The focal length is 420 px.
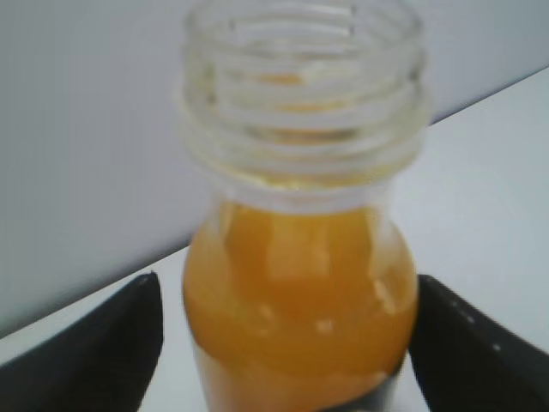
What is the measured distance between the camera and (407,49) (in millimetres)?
323

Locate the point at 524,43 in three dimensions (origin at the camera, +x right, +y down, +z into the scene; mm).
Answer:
(253, -154, 433)

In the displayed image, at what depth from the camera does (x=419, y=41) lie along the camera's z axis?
32.7cm

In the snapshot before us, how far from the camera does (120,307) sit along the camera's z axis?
3.79 inches

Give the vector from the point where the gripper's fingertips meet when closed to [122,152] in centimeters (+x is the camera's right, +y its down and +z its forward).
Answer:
(-8.3, -5.4, 10.1)

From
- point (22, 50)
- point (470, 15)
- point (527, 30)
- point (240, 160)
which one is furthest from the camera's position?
point (527, 30)

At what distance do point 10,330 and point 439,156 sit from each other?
1.055ft

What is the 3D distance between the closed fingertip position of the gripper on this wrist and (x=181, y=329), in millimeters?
123

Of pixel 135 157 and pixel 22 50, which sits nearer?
pixel 22 50

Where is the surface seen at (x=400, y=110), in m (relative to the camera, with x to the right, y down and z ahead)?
(0.104, -0.071, 0.356)

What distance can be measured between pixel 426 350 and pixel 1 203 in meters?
0.191

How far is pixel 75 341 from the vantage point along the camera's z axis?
8.3 centimetres

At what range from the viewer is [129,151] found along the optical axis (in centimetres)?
22.4

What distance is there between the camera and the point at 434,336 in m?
0.101

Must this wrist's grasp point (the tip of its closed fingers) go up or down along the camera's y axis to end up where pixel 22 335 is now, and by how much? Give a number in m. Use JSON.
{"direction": "down", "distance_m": 0.042}

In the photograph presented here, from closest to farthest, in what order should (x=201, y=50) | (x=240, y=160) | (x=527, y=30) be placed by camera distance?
(x=201, y=50), (x=240, y=160), (x=527, y=30)

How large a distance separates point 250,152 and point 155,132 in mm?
70

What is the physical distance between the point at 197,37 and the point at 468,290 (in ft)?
0.669

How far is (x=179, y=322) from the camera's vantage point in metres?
0.227

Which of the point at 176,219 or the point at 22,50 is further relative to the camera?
the point at 176,219

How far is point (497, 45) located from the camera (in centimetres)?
40.0

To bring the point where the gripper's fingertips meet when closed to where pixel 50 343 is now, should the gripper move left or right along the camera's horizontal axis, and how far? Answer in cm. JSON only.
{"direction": "left", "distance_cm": 4.6}

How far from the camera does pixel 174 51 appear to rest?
21.0 centimetres

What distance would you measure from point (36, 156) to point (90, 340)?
5.60 inches

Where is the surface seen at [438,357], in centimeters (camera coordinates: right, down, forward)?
(3.8, 3.8, 9.9)

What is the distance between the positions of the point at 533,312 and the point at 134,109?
0.775 feet
